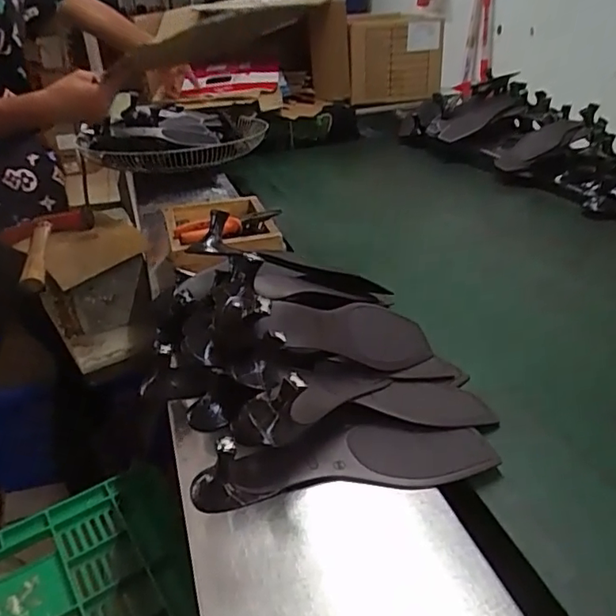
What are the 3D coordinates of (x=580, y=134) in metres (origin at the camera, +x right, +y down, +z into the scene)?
(0.575, -0.366, 1.187)

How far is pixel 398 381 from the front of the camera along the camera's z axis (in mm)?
569

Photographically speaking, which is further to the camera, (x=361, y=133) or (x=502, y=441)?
(x=361, y=133)

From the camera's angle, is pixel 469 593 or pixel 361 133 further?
pixel 361 133

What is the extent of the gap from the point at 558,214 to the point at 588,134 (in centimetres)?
26.1

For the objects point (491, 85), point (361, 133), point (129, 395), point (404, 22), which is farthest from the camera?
point (361, 133)

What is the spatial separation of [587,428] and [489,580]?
23.5cm

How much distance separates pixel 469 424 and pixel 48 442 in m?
1.288

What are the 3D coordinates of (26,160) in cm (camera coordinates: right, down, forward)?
(-52.9, -27.8, 106.0)

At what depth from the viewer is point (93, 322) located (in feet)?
3.066

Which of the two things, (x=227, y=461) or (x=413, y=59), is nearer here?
(x=227, y=461)

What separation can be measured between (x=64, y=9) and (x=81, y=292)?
0.973m

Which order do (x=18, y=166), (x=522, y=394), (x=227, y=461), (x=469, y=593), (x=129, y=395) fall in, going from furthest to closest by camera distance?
(x=129, y=395)
(x=18, y=166)
(x=522, y=394)
(x=227, y=461)
(x=469, y=593)

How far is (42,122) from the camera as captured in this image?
3.240 feet

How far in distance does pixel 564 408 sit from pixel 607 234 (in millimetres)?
487

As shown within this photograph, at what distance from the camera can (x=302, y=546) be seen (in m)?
0.412

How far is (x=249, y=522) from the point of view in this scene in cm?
43.8

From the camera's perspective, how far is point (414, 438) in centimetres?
49.8

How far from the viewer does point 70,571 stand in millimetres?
671

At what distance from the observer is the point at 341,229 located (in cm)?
114.6

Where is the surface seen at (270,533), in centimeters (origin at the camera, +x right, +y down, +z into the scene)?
(-2.8, 17.0, 42.4)

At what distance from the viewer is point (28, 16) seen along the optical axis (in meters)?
1.355

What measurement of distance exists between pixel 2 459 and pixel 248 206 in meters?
1.120
